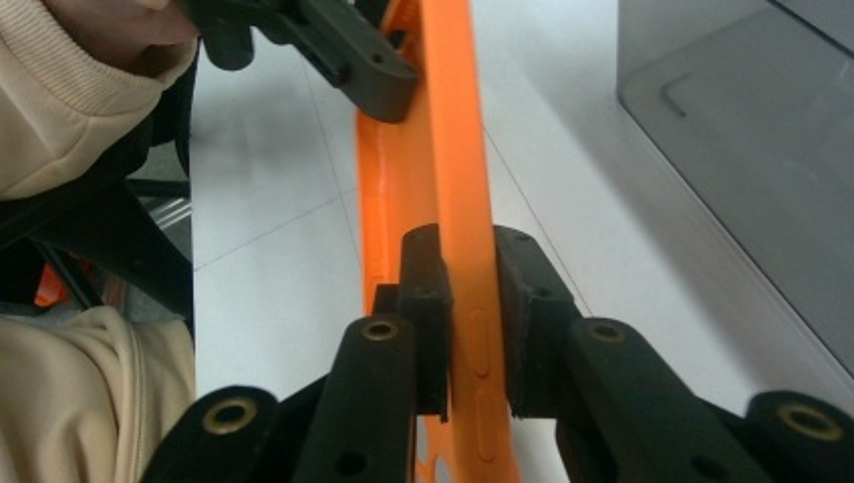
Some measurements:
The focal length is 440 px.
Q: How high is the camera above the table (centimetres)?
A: 19.2 cm
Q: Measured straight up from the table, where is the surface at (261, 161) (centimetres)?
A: 0.0 cm
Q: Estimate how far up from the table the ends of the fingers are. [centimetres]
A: 9.2 cm
